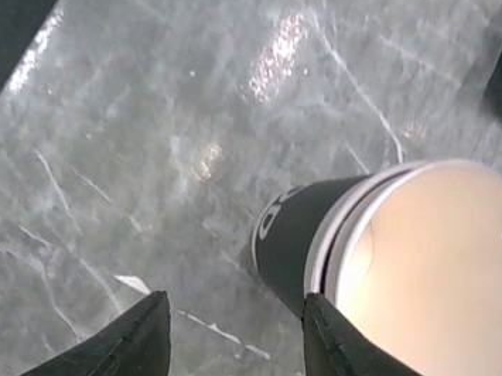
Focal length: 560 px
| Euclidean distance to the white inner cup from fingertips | 4.5 inches |
